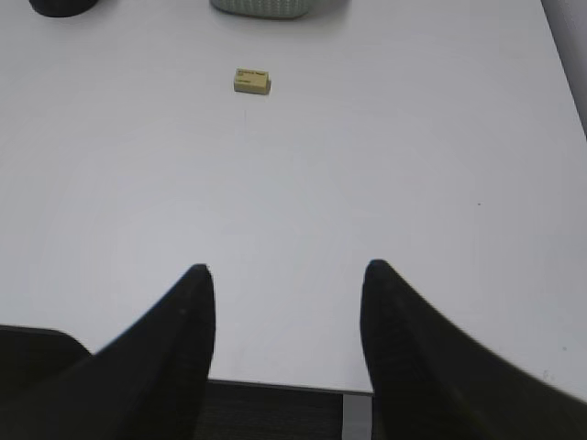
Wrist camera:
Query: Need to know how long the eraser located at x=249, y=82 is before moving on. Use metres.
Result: 0.034 m.
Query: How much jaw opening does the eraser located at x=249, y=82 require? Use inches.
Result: 0.9 in.
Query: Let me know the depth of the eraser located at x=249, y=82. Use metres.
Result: 0.434 m.
